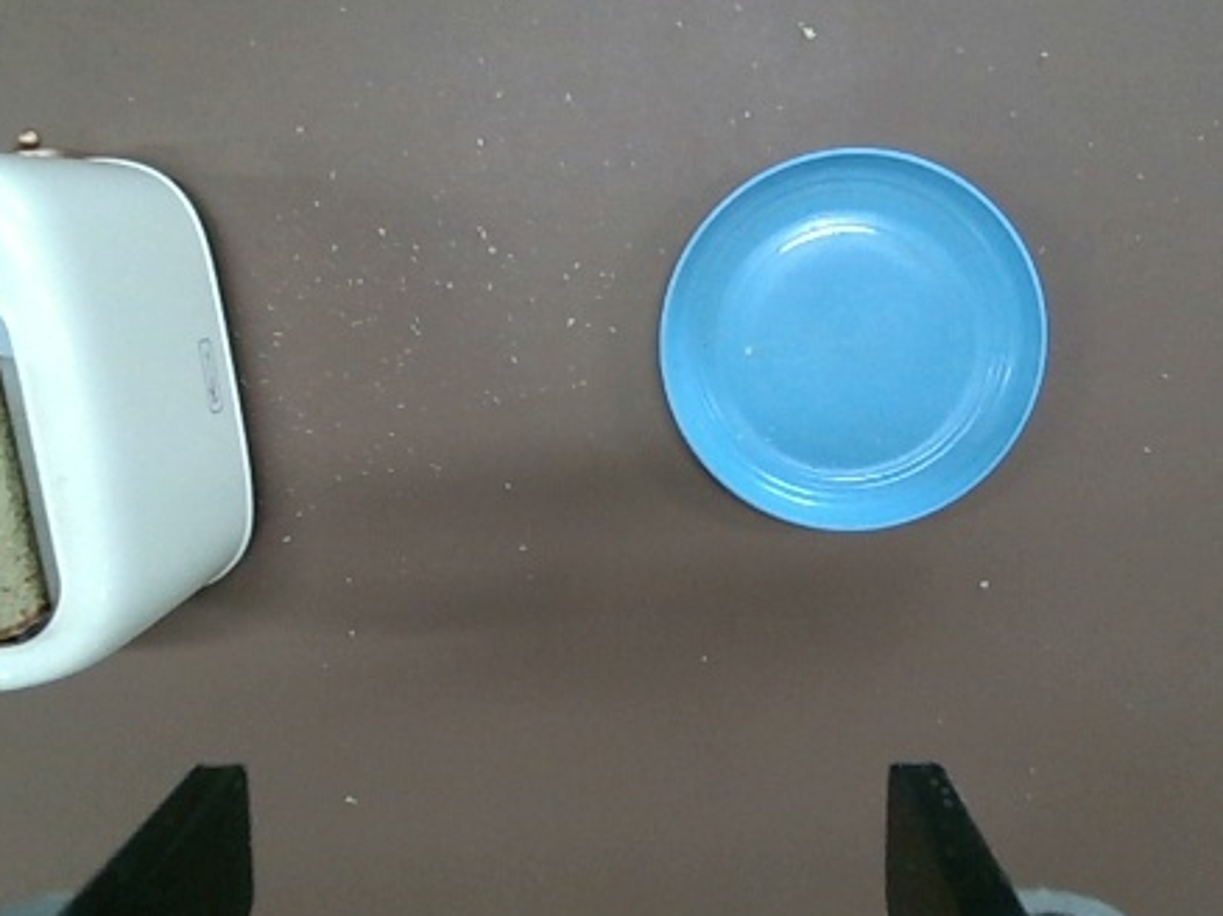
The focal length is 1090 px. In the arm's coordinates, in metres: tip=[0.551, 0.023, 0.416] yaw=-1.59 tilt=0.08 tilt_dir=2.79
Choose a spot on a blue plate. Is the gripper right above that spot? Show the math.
Blue plate: at (858, 308)
Going straight down, the gripper lands at: (643, 362)
Error right in the picture ≈ 0.114 m
Error up in the picture ≈ 0.028 m
Picture right, in the arm's axes = (cos(yaw), sin(yaw)) = (cos(-1.59), sin(-1.59)) = (-0.019, -1.000)
Picture up, in the arm's axes = (-sin(yaw), cos(yaw)) = (1.000, -0.019)
Move = error right · picture right + error up · picture up = 0.114 · (-0.019, -1.000) + 0.028 · (1.000, -0.019) = (0.026, -0.115) m
Goal = tip + move = (0.551, 0.023) + (0.026, -0.115) = (0.577, -0.092) m
Distance to move = √(0.026² + (-0.115)²) = 0.118 m
Lined up (within 0.02 m)? 0.118 ≥ 0.02, so no
